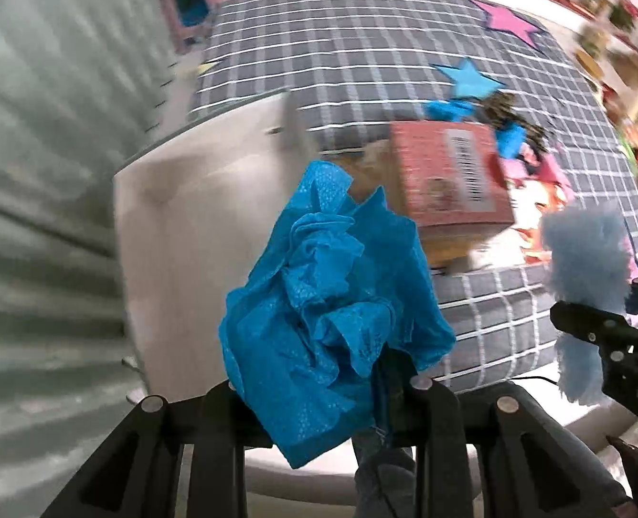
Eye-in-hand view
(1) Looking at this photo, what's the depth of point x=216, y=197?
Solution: Estimated at 319 millimeters.
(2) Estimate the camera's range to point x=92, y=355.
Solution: 598 millimeters.
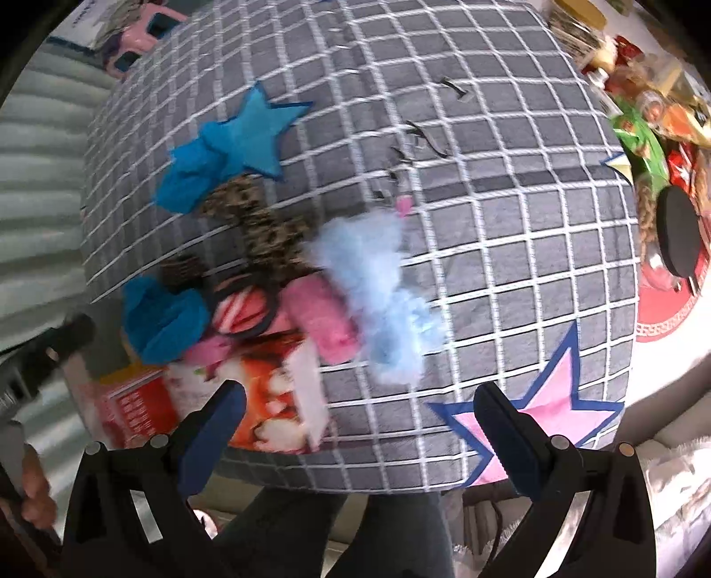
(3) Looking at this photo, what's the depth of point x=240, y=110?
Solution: Estimated at 215 millimeters.
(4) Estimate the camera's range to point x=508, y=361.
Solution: 209 millimeters.
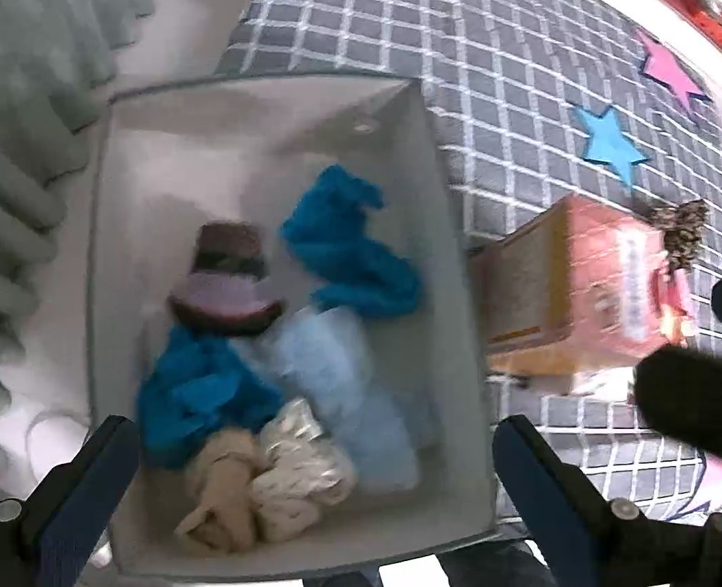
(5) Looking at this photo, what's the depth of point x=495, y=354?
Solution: Estimated at 246 millimeters.
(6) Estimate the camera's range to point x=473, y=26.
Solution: 401 millimeters.
